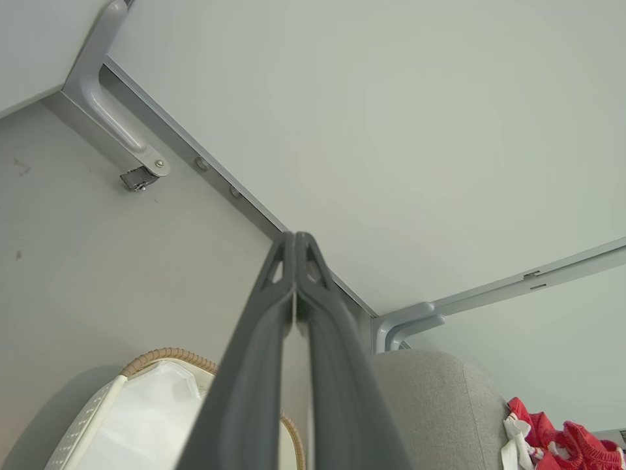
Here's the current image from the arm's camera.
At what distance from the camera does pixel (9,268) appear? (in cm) The range from the camera to pixel (9,268) is 37.7 cm.
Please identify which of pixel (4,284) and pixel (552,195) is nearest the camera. Of pixel (4,284) and pixel (552,195), the lower depth value goes to pixel (4,284).
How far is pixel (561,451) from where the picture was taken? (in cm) The range from the camera to pixel (561,451) is 50.7 cm.
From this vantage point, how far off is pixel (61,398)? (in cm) The distance between the lens and pixel (61,398) is 37.1 cm.
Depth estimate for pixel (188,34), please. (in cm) Along the camera's viewing axis, pixel (188,34) is 50.8 cm out.
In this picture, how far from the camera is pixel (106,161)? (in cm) From the viewpoint of this photo, pixel (106,161) is 55.1 cm away.
